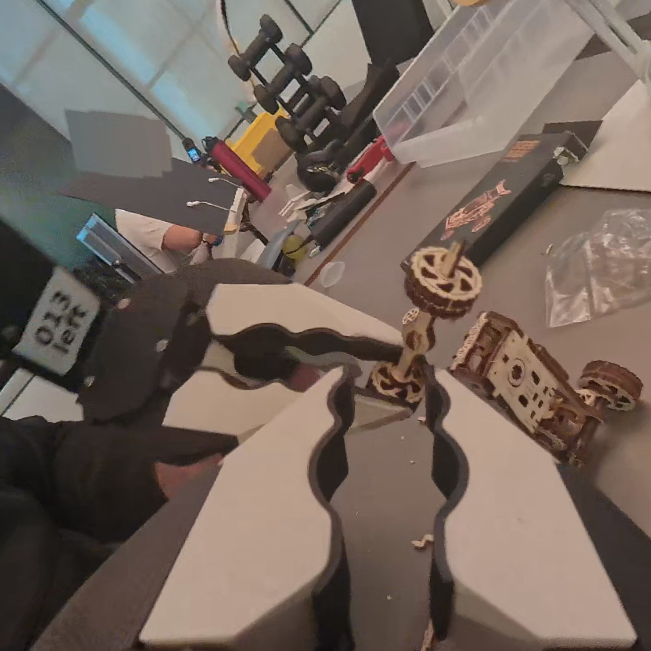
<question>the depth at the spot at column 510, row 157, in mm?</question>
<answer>491 millimeters</answer>
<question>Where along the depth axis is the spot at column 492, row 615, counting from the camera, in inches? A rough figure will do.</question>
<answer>2 inches</answer>
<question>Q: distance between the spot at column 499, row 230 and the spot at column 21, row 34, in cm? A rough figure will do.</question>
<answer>542 centimeters</answer>
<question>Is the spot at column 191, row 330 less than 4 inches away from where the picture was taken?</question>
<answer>no</answer>
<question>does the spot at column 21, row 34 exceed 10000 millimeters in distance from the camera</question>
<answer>no</answer>
